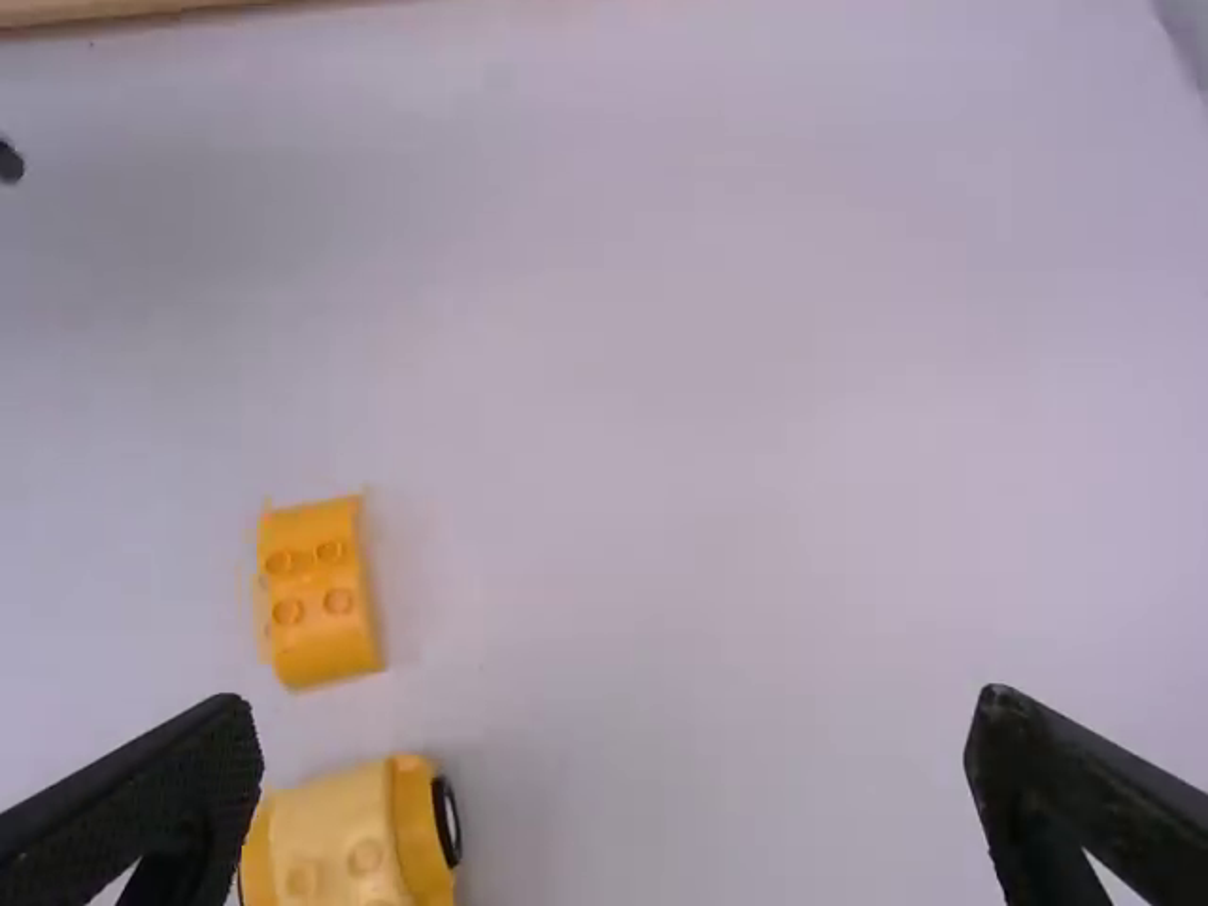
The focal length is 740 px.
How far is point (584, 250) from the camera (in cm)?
30.7
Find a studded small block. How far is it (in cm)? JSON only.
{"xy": [323, 587], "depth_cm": 24.0}
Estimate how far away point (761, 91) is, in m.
0.338
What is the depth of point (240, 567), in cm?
26.0
